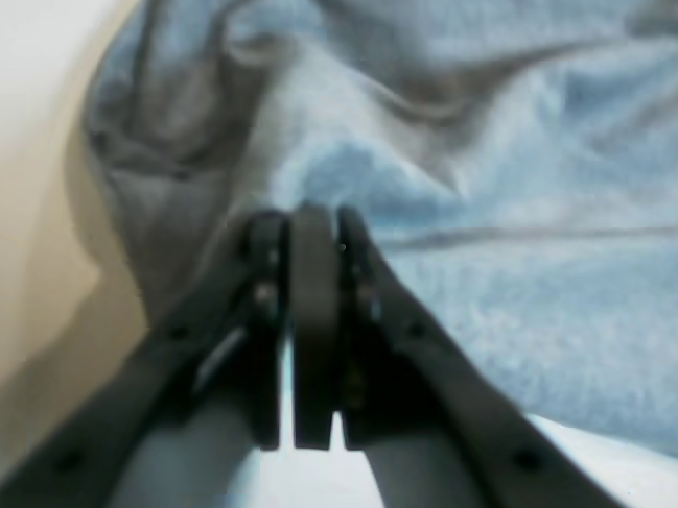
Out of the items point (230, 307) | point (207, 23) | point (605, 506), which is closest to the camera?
point (605, 506)

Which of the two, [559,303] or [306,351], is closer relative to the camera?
[306,351]

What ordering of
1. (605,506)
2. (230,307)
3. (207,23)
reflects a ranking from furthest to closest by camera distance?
1. (207,23)
2. (230,307)
3. (605,506)

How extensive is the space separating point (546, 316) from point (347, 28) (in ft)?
0.369

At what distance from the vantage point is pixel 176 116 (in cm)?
17.1

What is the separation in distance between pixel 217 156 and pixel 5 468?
119mm

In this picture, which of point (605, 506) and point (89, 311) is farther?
point (89, 311)

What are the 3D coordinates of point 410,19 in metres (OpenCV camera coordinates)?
(0.022, -0.074, 0.183)

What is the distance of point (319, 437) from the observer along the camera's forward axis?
0.102m

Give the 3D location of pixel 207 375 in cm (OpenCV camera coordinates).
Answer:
(-1.9, 1.7, 7.9)

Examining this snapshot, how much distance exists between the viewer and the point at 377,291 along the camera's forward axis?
9.5 centimetres

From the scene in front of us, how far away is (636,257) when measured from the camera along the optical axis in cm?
19.6

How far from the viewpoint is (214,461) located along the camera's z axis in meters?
0.088

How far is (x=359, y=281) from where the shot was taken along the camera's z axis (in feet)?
0.320

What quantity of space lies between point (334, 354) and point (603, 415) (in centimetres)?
13.8

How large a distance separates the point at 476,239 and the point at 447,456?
0.123 meters

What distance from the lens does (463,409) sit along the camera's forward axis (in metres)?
0.071

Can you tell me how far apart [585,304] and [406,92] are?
0.091 meters

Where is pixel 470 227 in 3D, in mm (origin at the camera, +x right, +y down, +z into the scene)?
(42, -8, 185)

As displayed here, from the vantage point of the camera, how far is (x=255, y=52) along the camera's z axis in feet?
0.567

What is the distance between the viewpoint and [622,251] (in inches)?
7.64

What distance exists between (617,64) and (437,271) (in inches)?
3.65

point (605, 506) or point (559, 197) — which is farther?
point (559, 197)
